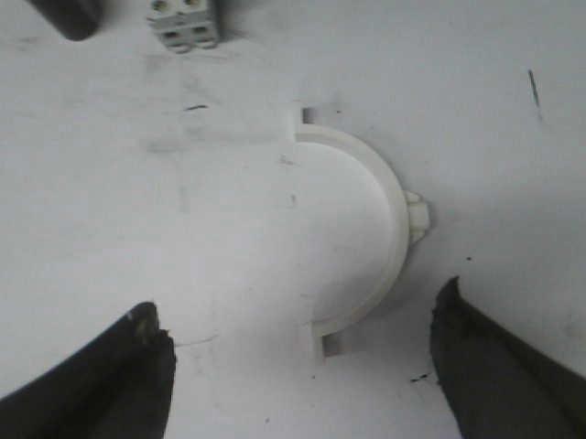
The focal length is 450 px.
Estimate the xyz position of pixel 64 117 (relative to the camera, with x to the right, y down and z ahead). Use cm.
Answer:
(-14.5, -5.9, 29.3)

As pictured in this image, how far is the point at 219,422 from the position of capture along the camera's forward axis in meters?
0.264

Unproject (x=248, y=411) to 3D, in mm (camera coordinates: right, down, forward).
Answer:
(-24, 118, 264)

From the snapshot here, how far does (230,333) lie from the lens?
0.888 ft

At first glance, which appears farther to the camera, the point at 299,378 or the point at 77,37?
the point at 77,37

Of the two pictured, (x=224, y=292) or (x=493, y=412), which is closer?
(x=493, y=412)

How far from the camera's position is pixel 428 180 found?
0.279 meters

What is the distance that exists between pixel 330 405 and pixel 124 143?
205mm

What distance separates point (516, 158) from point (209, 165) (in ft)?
0.624

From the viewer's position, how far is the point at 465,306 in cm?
10.4

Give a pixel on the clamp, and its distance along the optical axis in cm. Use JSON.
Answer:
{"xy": [393, 205], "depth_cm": 27.2}

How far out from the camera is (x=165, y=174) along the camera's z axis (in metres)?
0.286

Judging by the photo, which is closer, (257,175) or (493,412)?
(493,412)

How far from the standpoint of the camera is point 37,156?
29.0 cm

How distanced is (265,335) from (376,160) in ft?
0.405

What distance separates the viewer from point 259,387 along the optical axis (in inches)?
10.46

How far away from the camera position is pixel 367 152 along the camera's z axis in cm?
26.9

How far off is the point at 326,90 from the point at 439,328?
20.8 centimetres
